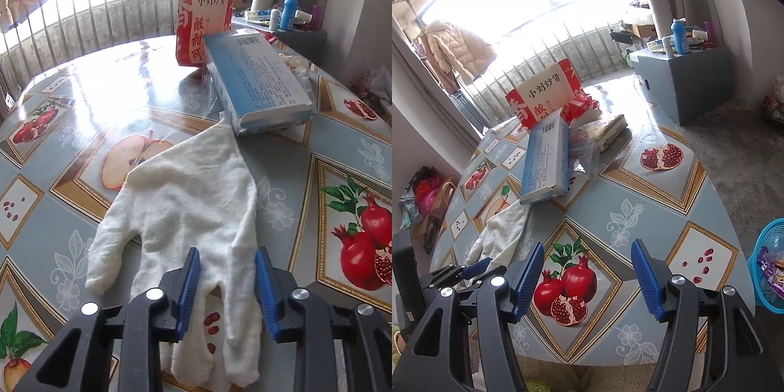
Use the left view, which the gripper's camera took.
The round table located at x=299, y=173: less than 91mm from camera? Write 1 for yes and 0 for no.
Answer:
0
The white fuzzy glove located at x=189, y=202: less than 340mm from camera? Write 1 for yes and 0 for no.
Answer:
1
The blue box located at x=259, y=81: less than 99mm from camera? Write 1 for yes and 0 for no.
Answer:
0
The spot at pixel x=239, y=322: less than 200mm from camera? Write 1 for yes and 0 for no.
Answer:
1
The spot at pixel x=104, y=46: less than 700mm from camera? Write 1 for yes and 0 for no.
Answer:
0
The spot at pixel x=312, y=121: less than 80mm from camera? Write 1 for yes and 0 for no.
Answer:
0
